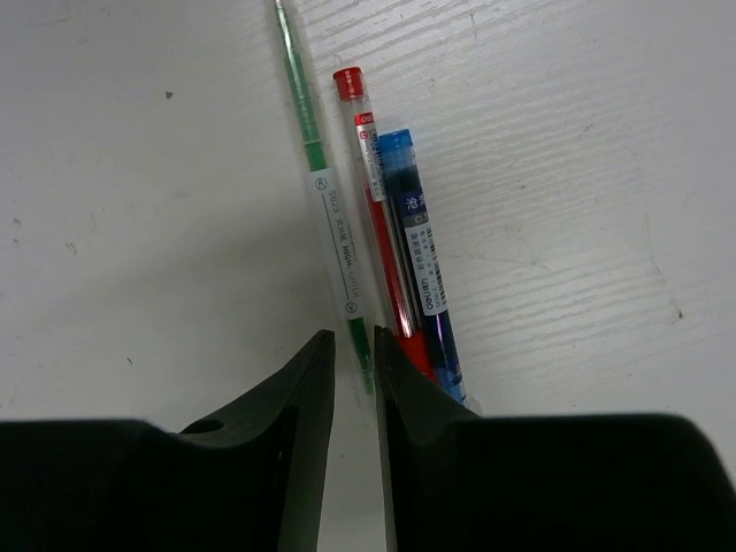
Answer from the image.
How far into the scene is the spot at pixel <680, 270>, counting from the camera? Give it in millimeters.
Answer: 149
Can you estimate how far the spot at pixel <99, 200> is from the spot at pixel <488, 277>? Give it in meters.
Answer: 0.129
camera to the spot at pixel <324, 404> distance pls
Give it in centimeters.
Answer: 11.2
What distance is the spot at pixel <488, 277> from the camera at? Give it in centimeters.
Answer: 15.1
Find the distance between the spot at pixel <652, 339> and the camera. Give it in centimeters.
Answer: 15.7
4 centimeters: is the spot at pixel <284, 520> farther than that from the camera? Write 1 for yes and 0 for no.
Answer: 1
